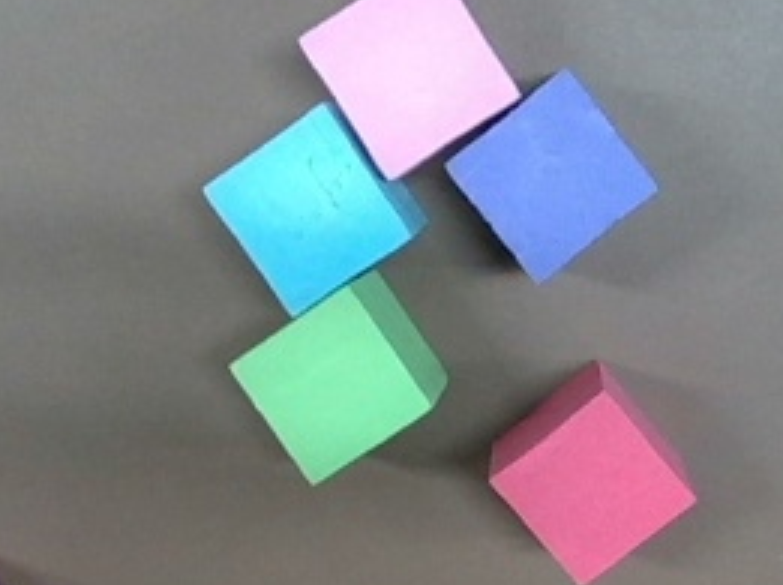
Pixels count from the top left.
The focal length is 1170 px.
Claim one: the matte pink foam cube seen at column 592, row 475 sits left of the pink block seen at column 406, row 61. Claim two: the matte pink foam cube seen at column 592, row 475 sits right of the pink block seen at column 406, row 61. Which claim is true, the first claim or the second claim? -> the second claim
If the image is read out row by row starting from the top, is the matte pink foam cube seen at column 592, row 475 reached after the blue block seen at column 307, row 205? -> yes
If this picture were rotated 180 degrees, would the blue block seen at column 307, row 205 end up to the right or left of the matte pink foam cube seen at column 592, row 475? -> right
